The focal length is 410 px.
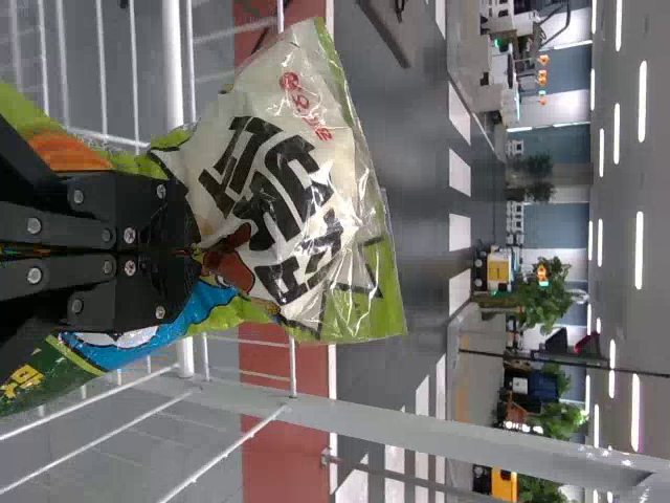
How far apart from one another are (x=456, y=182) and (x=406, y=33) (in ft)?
13.36

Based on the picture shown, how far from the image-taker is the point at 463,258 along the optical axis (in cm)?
570.3

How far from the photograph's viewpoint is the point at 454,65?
5084 millimetres

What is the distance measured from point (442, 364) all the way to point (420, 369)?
0.82 m

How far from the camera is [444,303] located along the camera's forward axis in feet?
16.14

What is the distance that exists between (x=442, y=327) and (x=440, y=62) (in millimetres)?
3033

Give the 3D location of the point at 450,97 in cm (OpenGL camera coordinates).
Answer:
(135.1, 184.4, -500.8)

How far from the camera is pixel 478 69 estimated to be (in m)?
5.43

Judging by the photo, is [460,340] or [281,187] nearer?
[281,187]

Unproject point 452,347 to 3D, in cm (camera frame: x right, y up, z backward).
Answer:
(139.9, -122.0, -510.3)

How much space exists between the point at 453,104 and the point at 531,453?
5368 millimetres

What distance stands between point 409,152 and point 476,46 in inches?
102.90

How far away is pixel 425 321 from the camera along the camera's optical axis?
14.097 feet

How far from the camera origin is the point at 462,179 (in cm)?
552.7

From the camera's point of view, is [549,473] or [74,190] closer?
[74,190]

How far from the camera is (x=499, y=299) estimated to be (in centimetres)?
612.8

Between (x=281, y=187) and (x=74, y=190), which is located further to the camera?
(x=281, y=187)

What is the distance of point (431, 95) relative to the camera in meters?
4.34

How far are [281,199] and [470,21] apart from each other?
20.193 feet

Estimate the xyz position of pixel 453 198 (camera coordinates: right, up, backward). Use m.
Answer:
(1.439, 0.638, -5.207)

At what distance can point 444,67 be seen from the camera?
4.79 meters

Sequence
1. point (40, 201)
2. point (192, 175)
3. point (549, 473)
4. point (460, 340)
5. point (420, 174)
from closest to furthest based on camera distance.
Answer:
point (40, 201), point (192, 175), point (549, 473), point (420, 174), point (460, 340)

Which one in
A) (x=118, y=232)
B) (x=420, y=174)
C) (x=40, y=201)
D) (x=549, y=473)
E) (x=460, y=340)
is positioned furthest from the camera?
(x=460, y=340)
